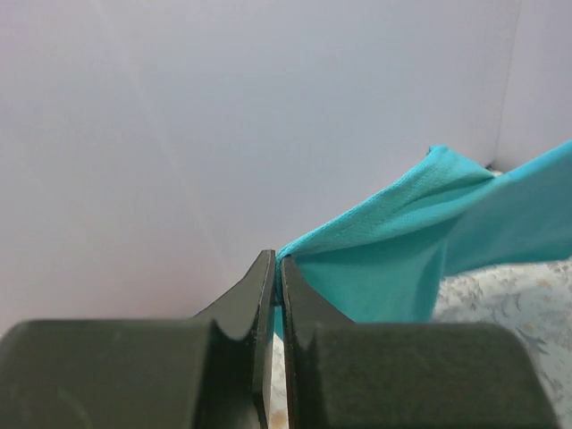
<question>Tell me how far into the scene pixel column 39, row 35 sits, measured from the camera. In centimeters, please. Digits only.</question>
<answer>43.5</answer>
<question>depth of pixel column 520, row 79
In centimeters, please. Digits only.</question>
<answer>83.3</answer>
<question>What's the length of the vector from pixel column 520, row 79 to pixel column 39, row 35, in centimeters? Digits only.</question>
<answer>97.3</answer>
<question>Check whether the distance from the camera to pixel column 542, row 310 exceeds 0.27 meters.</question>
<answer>Yes.</answer>
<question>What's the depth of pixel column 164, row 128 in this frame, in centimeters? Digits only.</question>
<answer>55.5</answer>
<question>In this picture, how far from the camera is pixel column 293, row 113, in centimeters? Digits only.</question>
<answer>64.3</answer>
